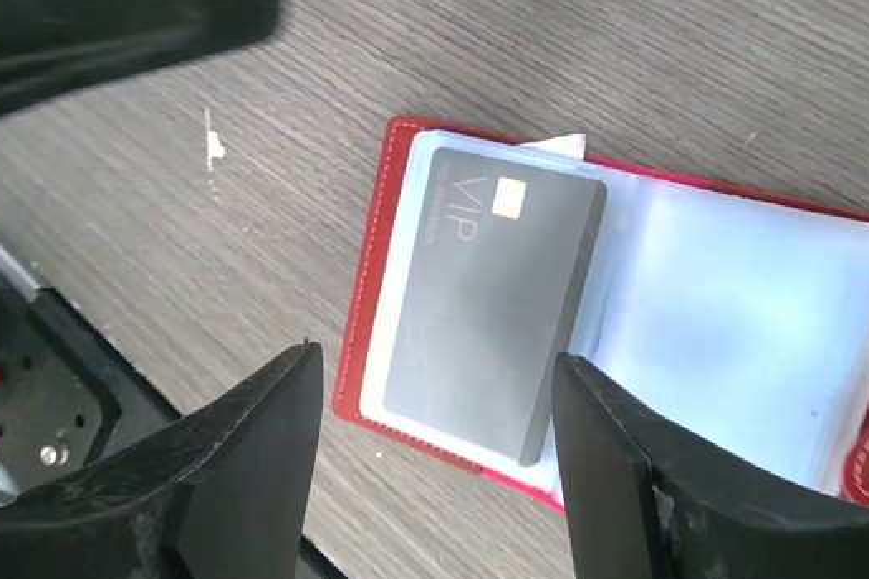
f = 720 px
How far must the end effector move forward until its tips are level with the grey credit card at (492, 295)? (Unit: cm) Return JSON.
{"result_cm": 5.2}
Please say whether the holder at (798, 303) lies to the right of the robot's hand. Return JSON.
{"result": true}
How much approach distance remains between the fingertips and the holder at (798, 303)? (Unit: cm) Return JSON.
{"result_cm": 2.5}
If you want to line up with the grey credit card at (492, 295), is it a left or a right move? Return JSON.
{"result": "right"}
